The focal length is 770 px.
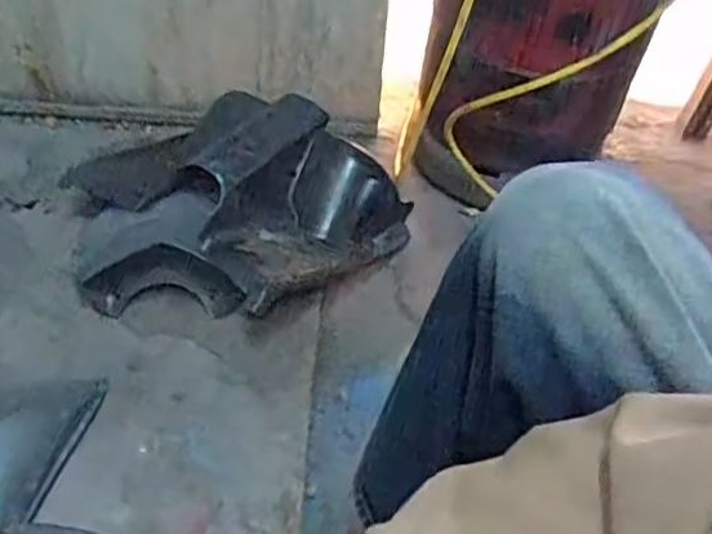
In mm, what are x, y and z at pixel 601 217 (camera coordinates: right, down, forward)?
(130, -26, 413)

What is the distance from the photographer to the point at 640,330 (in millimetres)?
398

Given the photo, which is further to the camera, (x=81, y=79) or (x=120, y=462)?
(x=81, y=79)

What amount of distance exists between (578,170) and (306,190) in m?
0.666

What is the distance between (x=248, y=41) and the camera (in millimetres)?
1207

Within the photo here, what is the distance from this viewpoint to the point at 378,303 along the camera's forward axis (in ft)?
3.354

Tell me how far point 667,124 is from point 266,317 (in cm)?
85.9

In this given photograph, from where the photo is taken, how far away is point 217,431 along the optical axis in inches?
35.05

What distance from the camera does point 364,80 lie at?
1276mm

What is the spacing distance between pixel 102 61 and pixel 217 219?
1.476 ft

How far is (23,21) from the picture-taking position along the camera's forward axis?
1.214 metres

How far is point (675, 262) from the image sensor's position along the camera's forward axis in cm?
40.4

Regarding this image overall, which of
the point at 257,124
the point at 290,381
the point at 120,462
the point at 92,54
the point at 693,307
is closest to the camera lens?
the point at 693,307

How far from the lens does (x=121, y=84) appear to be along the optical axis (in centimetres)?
129.6

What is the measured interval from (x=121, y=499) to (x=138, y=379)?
15.7 centimetres

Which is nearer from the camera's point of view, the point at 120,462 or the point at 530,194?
the point at 530,194

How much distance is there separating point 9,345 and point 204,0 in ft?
1.957

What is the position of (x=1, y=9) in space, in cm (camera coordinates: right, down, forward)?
(-56.7, -41.2, 120.0)

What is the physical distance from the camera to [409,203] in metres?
1.161

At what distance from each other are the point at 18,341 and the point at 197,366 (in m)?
0.242

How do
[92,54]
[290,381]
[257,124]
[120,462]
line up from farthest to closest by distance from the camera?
[92,54] > [257,124] > [290,381] > [120,462]

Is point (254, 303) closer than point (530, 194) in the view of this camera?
No

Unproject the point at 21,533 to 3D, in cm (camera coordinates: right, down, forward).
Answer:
(-23.6, 18.8, 53.0)
